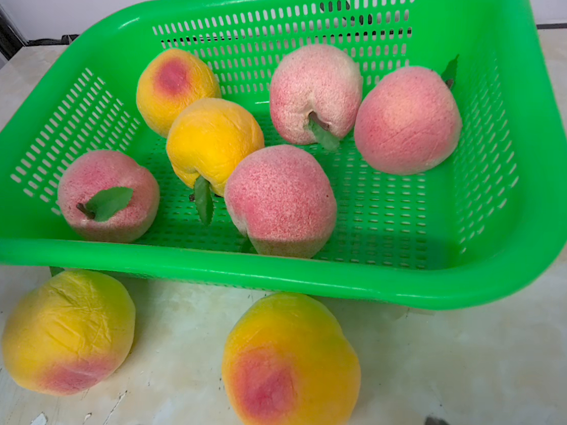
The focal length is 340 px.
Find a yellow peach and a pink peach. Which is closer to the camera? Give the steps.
Yellow peach: at (289, 355), depth ≈ 17.0 cm
Pink peach: at (279, 196), depth ≈ 21.6 cm
Comparison: 17.0 < 21.6
Closer to the camera: yellow peach
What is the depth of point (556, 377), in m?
0.20
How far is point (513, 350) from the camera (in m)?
0.21
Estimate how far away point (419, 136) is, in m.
0.24
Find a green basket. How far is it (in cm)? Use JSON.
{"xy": [446, 236], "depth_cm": 25.2}
